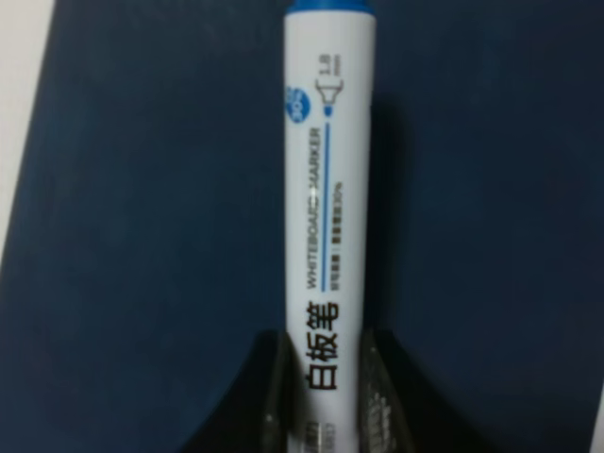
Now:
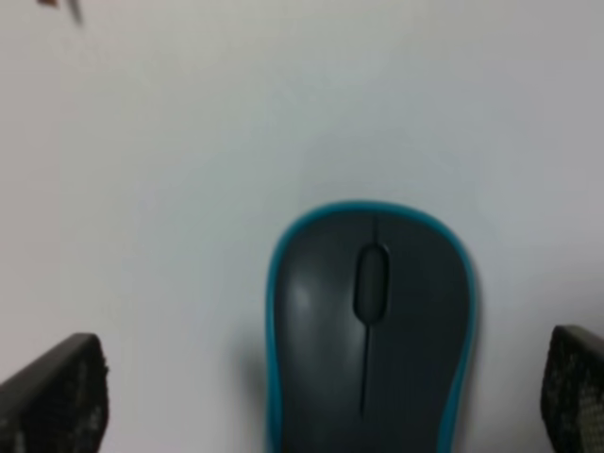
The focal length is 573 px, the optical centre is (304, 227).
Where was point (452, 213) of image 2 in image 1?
out of view
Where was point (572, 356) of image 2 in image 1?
on the gripper
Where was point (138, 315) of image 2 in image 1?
out of view
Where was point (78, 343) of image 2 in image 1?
on the gripper
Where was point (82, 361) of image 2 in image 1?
on the gripper
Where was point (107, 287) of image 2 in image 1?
out of view
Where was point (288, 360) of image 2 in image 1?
out of view
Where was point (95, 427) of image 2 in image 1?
on the gripper
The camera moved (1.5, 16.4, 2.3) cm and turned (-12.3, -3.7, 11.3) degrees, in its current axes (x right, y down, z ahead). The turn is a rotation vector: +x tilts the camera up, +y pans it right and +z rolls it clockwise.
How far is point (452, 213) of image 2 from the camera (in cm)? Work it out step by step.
Same point in image 1: out of view, so can't triangulate
Depth by eye ≈ 16.5 cm
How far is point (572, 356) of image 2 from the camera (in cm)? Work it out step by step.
Same point in image 1: it moves with the camera, so can't triangulate
Depth by eye ≈ 10.2 cm
